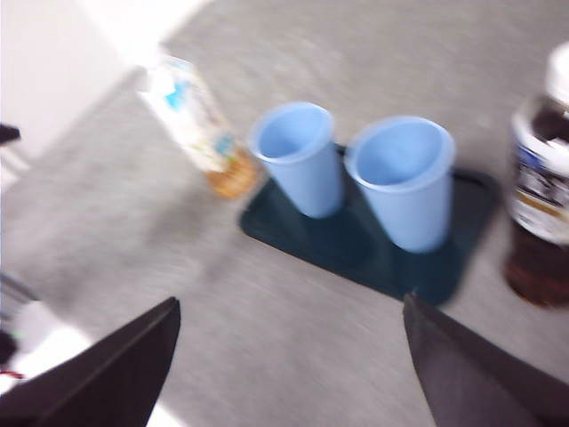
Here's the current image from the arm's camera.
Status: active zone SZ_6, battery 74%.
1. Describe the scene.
Two light blue cups stand on a dark tray on a grey surface. A dark bottle with a label is on the right, and a pale bottle with an orange-brown end is to the left of the cups. Two dark gripper fingers reach in from the bottom of the view.
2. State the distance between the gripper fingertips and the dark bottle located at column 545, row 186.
18cm
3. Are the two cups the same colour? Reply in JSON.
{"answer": "yes"}
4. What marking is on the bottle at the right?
It has a wrapped label with pale and dark areas and some gold or yellow colouring.
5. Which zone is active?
SZ_6
